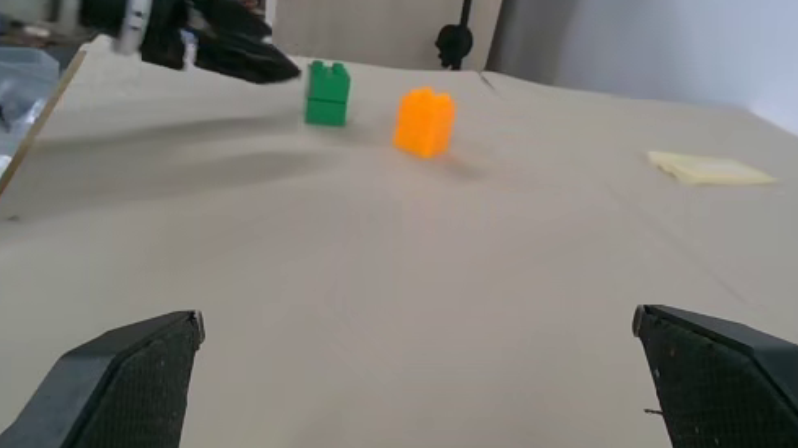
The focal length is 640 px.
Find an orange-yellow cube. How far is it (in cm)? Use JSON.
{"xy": [422, 132], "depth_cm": 46.6}
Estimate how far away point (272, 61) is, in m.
0.457
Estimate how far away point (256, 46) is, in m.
0.442
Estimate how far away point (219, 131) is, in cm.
44.4
